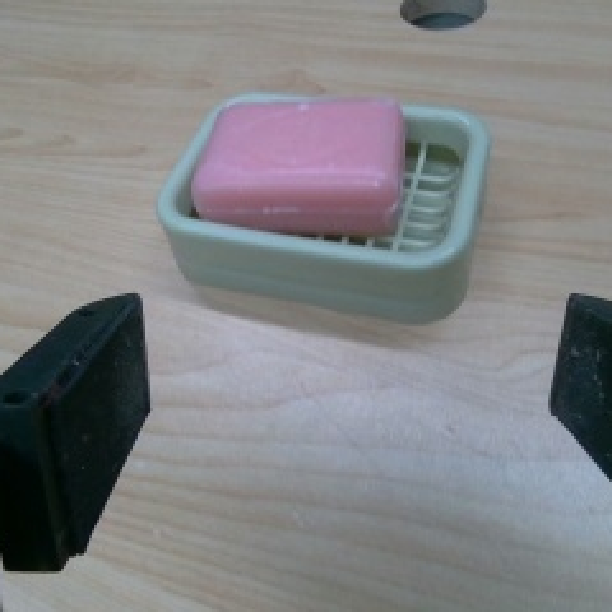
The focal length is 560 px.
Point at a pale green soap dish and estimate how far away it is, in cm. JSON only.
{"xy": [393, 276], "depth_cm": 19.0}
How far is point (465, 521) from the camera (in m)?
0.168
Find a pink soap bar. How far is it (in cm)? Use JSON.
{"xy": [299, 169], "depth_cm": 20.0}
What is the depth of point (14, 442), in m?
0.064
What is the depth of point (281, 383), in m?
0.202
